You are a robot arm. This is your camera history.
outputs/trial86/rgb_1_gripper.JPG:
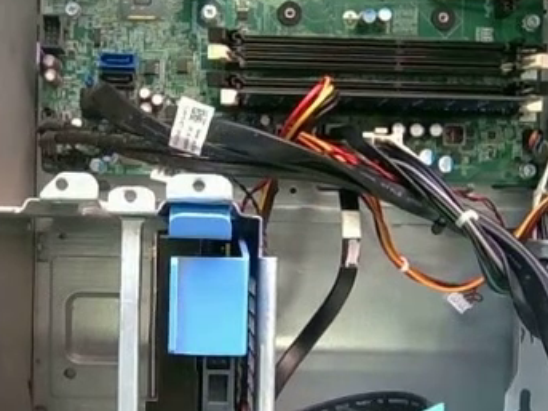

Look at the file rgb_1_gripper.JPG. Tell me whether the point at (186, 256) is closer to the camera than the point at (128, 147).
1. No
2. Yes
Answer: 2
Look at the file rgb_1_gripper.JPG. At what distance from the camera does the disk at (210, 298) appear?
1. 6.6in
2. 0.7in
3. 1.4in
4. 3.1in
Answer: 1
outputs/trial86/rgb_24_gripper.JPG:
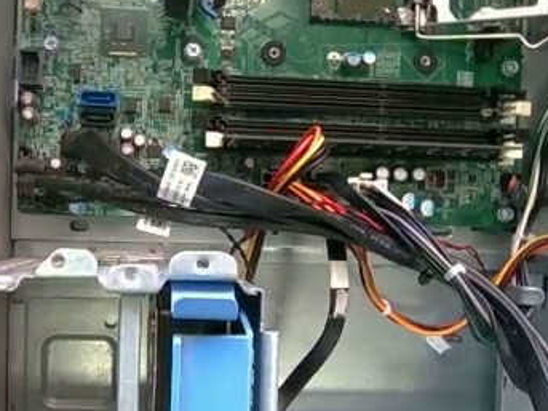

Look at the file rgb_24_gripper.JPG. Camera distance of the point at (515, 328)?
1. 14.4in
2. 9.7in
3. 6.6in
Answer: 2
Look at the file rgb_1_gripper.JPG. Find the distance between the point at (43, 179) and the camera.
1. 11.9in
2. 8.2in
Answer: 1
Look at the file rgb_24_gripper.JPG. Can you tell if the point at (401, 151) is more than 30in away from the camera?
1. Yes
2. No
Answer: 2
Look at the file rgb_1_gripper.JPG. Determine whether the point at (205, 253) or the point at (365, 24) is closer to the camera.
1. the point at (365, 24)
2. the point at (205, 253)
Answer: 2
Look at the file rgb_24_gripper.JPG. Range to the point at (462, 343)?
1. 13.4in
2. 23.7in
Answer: 1
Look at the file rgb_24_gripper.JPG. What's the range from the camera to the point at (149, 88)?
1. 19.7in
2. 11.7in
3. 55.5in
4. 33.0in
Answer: 2
